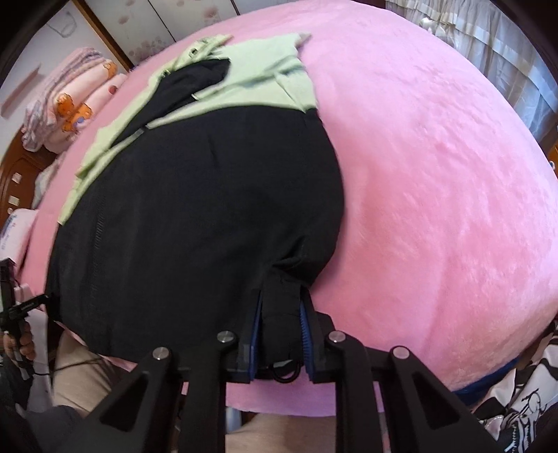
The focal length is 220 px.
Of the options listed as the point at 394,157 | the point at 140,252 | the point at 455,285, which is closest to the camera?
the point at 455,285

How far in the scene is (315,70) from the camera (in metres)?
0.211

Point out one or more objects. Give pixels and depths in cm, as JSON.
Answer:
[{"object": "pink bed", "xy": [435, 174], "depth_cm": 12.5}, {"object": "jacket", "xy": [209, 208], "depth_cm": 16.0}]

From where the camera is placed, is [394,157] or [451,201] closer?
[451,201]

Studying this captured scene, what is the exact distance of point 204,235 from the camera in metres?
0.155

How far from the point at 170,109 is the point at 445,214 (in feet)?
1.311

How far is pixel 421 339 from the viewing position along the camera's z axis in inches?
3.96

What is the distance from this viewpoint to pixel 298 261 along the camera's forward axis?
123mm

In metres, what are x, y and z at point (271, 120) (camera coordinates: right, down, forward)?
(-0.008, -0.109, 0.173)

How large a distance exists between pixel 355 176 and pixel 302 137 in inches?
2.14

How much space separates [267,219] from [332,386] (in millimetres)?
124

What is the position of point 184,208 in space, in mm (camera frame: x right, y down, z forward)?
(-81, -26, 166)

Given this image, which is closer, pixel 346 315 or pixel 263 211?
pixel 346 315

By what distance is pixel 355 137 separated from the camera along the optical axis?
15.8 cm

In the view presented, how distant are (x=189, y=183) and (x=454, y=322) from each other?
0.761ft

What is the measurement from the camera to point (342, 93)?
0.596 feet

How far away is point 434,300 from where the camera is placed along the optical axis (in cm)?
10.4

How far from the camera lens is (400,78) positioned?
6.71 inches
